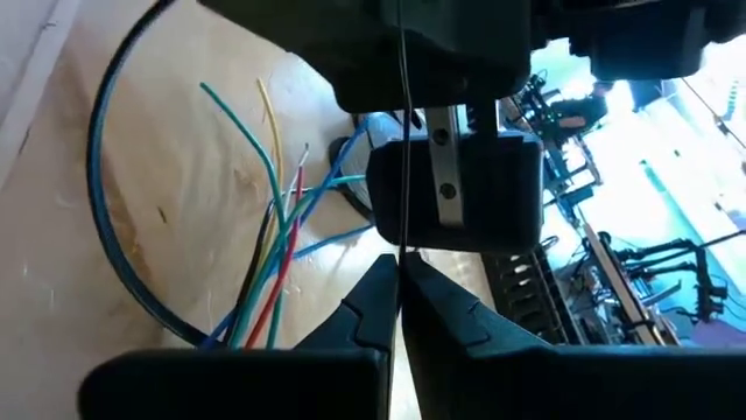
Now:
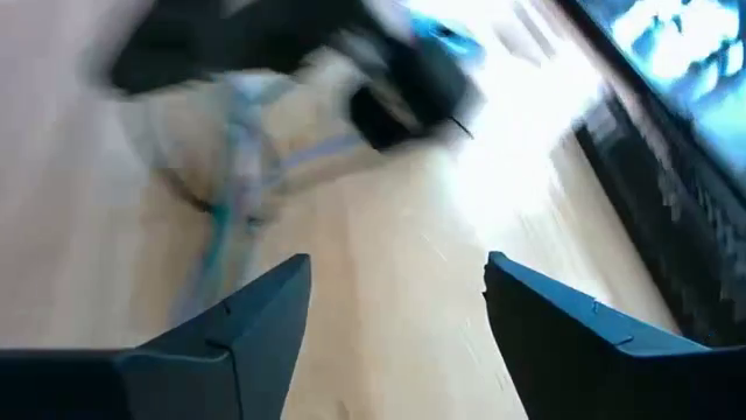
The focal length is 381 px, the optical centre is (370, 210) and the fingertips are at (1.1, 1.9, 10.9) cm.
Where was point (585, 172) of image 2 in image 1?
[484, 283]
